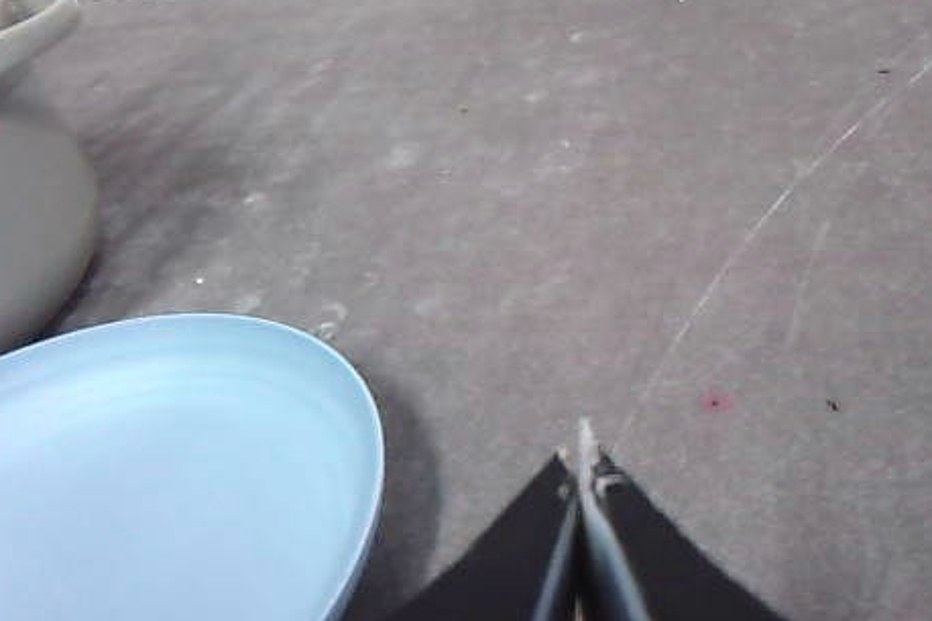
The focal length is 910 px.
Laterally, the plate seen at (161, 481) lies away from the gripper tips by 5.2 inches left.
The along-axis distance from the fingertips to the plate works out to 5.4 inches.
